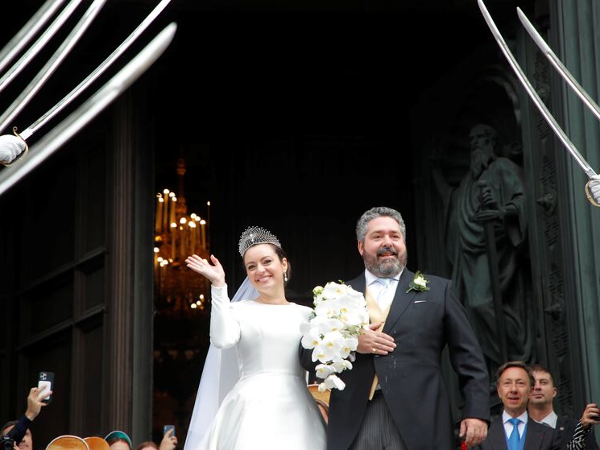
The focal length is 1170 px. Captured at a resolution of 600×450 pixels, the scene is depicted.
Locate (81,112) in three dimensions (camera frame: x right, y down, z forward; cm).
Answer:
(-69, -35, 369)

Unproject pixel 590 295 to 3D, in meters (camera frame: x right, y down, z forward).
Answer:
(2.27, 0.55, 9.14)

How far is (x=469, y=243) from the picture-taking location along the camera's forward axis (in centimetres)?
1121

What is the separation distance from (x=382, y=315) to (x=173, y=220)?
7.48m

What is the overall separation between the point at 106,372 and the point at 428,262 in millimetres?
3584

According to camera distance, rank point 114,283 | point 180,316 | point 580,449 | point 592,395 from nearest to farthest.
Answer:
point 580,449, point 592,395, point 114,283, point 180,316

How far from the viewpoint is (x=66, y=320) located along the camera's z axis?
449 inches

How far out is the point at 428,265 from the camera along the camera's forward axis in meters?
12.3

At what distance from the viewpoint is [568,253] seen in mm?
9464

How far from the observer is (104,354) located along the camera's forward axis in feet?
35.4

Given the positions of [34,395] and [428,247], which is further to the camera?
[428,247]

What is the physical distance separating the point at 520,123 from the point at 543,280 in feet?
4.82

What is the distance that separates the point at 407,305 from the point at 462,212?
4941 millimetres

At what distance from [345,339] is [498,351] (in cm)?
470

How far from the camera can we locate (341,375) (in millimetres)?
6538

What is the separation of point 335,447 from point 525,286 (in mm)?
4974

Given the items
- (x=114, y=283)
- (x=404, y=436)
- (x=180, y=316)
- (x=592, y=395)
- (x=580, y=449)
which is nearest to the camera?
(x=404, y=436)

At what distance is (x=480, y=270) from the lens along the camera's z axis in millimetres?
11100

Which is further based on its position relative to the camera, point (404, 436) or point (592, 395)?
point (592, 395)

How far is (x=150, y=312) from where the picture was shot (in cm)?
1109

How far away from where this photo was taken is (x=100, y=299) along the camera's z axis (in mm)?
11097

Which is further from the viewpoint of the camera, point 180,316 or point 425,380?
point 180,316

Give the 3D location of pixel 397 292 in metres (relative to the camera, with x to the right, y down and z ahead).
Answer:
(0.55, 0.38, 6.61)
